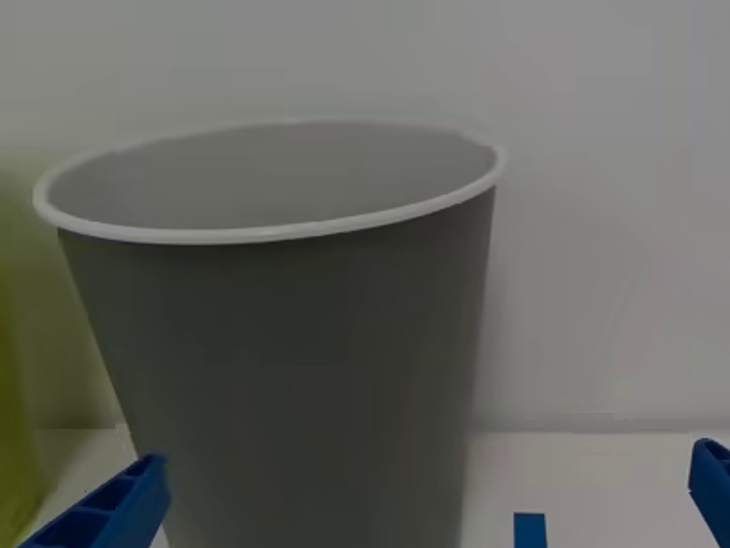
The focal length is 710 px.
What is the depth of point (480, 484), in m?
0.457
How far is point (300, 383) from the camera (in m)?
0.269
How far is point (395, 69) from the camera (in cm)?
41.6
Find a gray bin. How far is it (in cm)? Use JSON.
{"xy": [305, 347], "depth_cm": 26.1}
